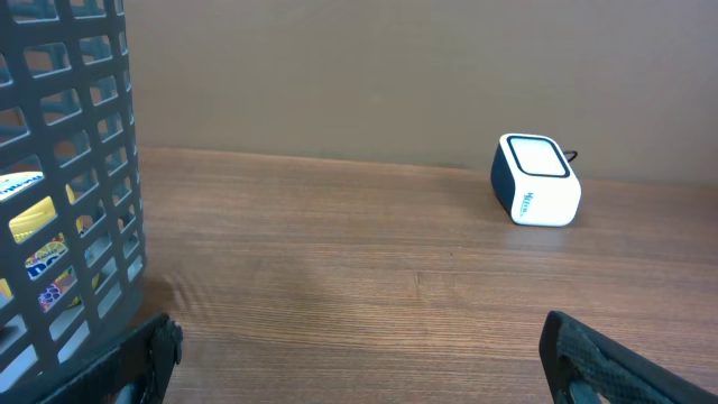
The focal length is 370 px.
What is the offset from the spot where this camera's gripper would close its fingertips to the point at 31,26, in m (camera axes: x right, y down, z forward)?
(-0.135, -0.107, 0.055)

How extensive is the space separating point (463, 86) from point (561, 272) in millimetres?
319

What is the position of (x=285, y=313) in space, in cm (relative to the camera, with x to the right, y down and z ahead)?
(-6.6, 9.8, 32.2)

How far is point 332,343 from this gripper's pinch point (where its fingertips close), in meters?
0.220

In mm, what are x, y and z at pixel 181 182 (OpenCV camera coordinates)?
(-254, -29, 515)

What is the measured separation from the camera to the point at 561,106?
58.9cm

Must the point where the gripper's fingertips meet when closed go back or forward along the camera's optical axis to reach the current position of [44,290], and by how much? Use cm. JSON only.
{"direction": "forward", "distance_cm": 8.4}

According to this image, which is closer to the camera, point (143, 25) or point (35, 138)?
point (35, 138)

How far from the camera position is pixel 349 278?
368mm

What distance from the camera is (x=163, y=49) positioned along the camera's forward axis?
548 millimetres

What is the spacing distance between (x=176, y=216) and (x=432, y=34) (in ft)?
1.430

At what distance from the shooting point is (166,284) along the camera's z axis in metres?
0.340

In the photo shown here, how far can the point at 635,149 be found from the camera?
625mm

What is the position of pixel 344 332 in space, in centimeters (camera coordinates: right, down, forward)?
(-1.2, 11.0, 30.9)

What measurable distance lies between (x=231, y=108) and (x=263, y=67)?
87mm

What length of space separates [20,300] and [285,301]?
196mm

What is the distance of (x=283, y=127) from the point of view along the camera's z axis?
2.005 feet

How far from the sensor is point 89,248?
8.68 inches

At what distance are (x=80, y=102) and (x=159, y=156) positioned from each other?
0.441 m

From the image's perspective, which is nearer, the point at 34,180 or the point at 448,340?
the point at 34,180

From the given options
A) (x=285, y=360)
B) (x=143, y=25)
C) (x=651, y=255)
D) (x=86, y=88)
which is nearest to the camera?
(x=86, y=88)

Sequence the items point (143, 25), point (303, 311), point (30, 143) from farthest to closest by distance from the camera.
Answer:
point (143, 25), point (303, 311), point (30, 143)

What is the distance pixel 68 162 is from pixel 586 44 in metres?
0.645

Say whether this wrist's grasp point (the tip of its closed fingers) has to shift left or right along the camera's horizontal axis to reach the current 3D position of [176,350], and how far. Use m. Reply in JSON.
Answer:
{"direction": "left", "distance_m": 0.050}

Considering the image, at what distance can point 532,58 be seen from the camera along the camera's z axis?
1.817 feet

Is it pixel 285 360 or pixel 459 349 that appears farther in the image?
pixel 459 349

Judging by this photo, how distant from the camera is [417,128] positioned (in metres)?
0.611
